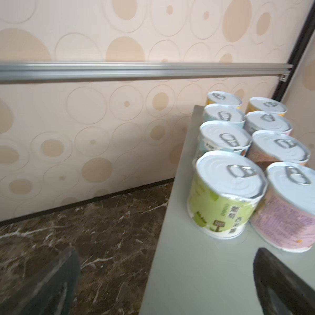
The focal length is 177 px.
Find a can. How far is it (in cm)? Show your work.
Location: (227, 177)
Opposite edges: (200, 228), (242, 157)
Span in pixels = sqrt((242 - 200)^2 + (228 - 157)^2) = 82 px
True span: about 9.3 cm
Depth = focal length * true span / span in pixels = 177 * 9.3 / 82 = 20.1 cm
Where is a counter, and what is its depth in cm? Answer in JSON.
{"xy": [200, 272], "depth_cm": 17.0}
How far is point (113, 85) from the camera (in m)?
0.493
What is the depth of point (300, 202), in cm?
16.9
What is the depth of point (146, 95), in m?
0.552
